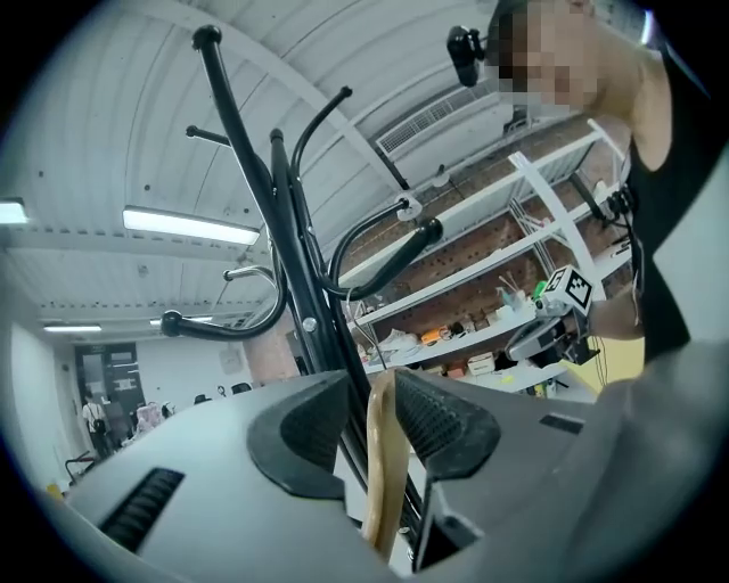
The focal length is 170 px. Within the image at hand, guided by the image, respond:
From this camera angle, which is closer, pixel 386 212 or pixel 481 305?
pixel 386 212

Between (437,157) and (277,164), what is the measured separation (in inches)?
73.46

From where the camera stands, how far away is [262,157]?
43.88 inches

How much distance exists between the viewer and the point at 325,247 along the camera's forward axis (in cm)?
262.6

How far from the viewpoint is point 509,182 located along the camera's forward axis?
2.909ft

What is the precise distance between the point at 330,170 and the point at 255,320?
153.96 inches

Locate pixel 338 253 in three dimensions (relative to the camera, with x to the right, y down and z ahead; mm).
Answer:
(-35, -46, 210)

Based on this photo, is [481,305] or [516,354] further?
[481,305]

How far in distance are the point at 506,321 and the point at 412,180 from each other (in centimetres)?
161.2

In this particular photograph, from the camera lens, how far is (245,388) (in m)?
2.034

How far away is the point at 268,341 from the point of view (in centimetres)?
354.7

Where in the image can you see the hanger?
[382,479]

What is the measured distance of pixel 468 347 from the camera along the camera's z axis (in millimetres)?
1576

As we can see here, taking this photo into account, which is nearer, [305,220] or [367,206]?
[305,220]

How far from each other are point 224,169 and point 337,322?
1806 mm

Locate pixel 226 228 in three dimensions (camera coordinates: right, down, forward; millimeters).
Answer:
(-1204, -532, 1189)

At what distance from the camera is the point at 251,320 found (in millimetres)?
3907

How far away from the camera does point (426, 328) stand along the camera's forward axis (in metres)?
1.815
